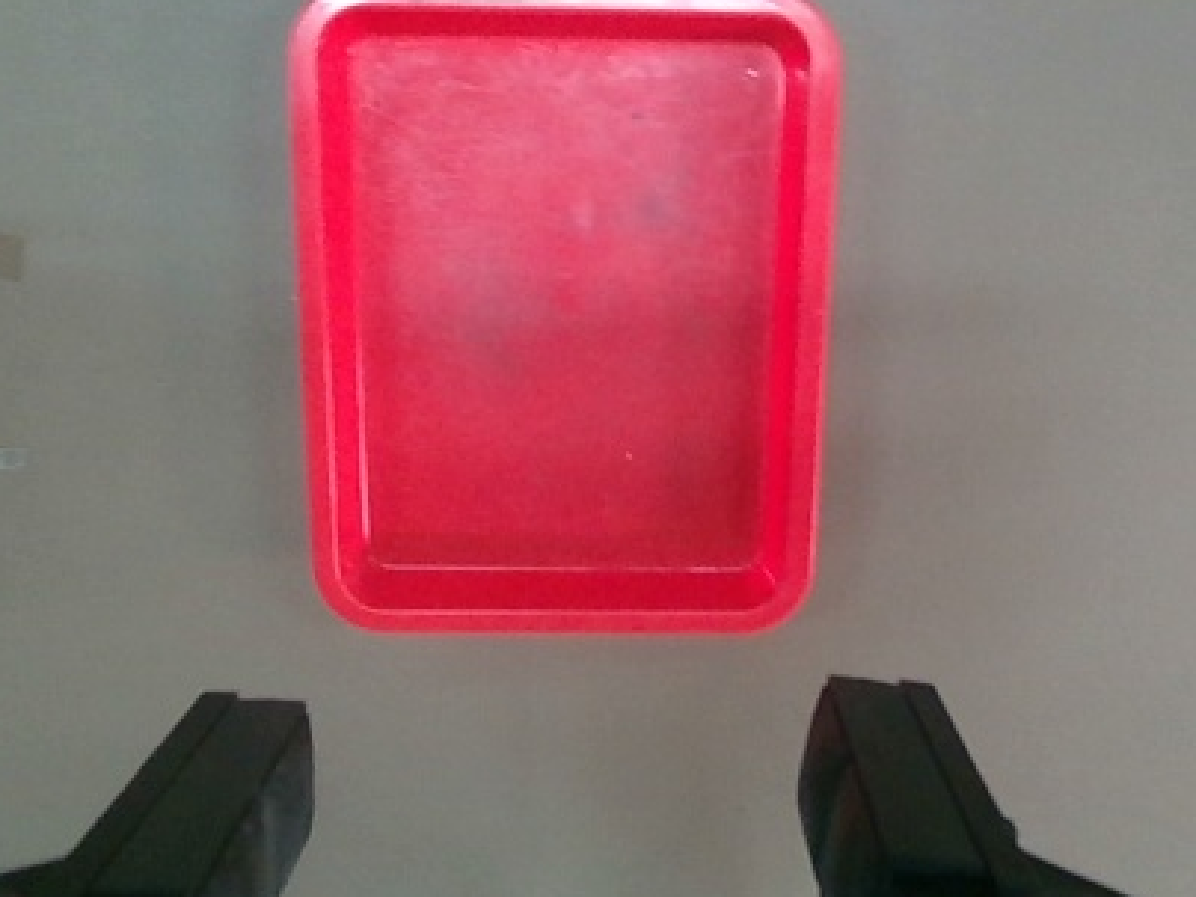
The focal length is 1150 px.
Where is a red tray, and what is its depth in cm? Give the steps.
Location: (568, 185)
Opposite edges: (301, 305), (826, 305)
Size in the image = 826 - 301 = 525 px
True size ~ 26.4 cm
Depth = focal length * true size / size in the image = 1150 * 26.4 / 525 = 57.8 cm
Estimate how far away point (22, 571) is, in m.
0.629
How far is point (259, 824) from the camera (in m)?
0.182
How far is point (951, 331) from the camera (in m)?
0.612
